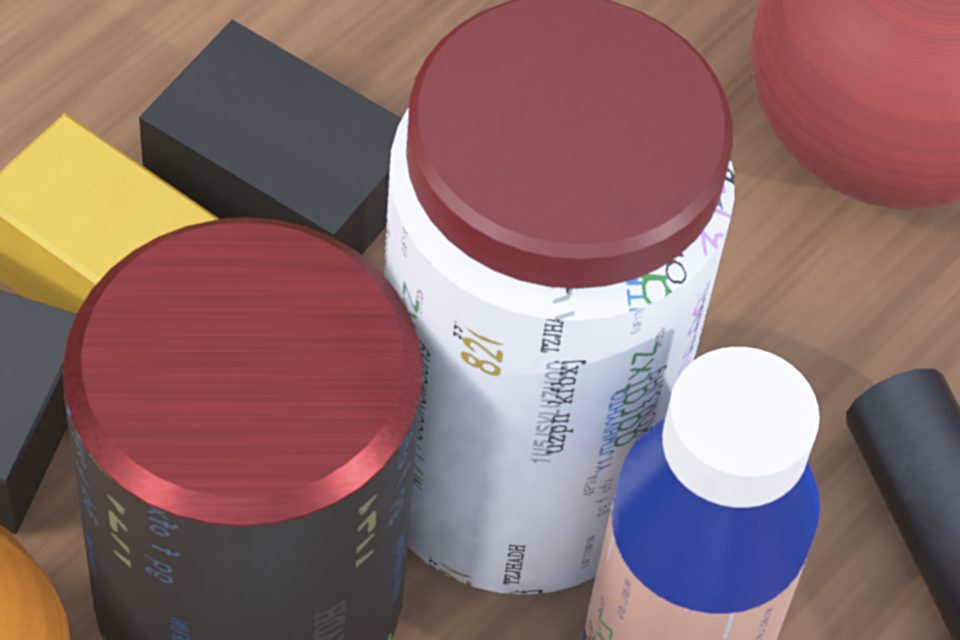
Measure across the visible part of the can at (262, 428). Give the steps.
True size ≈ 7.1 cm
Edges: (69, 428), (417, 428)
Apparent size = 417 - 69 = 348 px
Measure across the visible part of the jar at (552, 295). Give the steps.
True size ≈ 6.6 cm
Edges: (393, 286), (707, 305)
Apparent size = √((707 - 393)² + (305 - 286)²) = 315 px
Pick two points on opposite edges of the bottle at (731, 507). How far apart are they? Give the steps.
True size ≈ 4.3 cm
Edges: (618, 482), (816, 527)
Apparent size = √((816 - 618)² + (527 - 482)²) = 203 px
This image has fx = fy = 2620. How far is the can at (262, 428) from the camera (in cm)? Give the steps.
Distance from the camera = focal length · true size / apparent size = 2620 · 7.1 / 348 = 53.5 cm
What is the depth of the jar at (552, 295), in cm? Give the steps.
Distance from the camera = focal length · true size / apparent size = 2620 · 6.6 / 315 = 54.9 cm
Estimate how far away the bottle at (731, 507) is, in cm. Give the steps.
Distance from the camera = focal length · true size / apparent size = 2620 · 4.3 / 203 = 55.5 cm
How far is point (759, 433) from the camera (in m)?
0.525
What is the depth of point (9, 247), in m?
0.653
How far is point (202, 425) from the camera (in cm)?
52.9
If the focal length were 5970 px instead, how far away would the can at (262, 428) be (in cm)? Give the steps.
Distance from the camera = focal length · true size / apparent size = 5970 · 7.1 / 348 = 121.8 cm
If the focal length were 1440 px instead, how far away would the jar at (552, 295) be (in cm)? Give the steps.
Distance from the camera = focal length · true size / apparent size = 1440 · 6.6 / 315 = 30.2 cm
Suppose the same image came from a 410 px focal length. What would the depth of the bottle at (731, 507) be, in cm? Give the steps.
Distance from the camera = focal length · true size / apparent size = 410 · 4.3 / 203 = 8.7 cm
